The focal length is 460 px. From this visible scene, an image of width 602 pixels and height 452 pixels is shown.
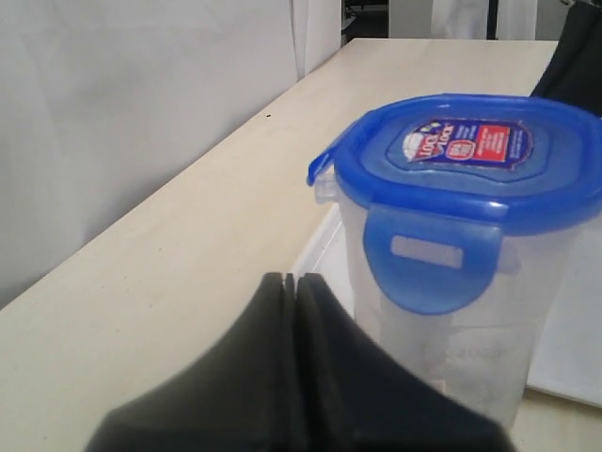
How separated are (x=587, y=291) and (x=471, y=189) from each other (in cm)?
26.0

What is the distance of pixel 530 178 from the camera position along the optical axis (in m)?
0.122

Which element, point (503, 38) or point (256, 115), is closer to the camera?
point (256, 115)

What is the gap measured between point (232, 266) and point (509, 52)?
65.4 cm

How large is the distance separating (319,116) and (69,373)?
44.5 cm

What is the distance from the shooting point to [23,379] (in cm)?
30.7

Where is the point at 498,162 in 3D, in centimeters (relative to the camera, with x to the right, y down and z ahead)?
(5.6, -1.2, 13.1)

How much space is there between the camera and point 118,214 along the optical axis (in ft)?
1.578

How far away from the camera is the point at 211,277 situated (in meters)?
0.375

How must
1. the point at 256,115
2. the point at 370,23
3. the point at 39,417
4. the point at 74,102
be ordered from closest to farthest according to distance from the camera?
the point at 39,417 < the point at 74,102 < the point at 256,115 < the point at 370,23

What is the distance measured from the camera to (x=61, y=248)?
0.428 meters

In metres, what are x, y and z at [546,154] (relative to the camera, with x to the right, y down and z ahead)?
(0.070, -0.014, 0.132)

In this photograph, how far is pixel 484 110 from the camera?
0.163 m

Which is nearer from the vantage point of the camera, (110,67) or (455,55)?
(110,67)

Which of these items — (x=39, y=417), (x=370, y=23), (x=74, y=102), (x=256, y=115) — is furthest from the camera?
(x=370, y=23)

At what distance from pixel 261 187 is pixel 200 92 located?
0.166 metres

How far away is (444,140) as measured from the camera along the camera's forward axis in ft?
0.479

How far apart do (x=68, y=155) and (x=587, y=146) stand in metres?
0.409

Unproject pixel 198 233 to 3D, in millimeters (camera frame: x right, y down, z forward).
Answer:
(-93, 26, 428)

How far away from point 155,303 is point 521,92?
0.547 meters

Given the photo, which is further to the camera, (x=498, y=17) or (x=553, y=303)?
(x=498, y=17)

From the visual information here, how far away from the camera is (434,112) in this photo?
0.546ft

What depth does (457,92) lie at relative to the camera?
2.162ft
